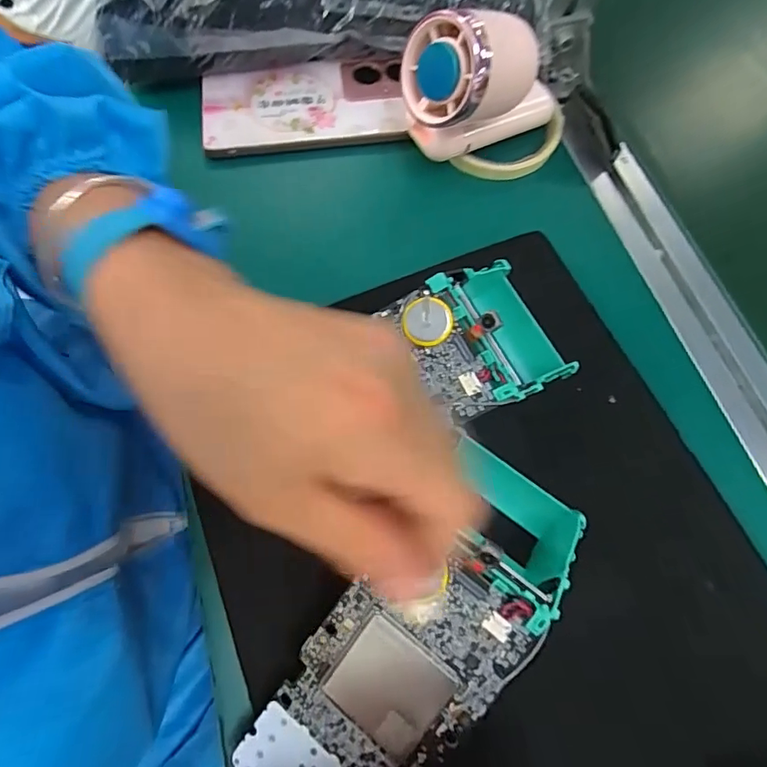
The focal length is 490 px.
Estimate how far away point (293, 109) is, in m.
0.342
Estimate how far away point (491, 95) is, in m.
0.275
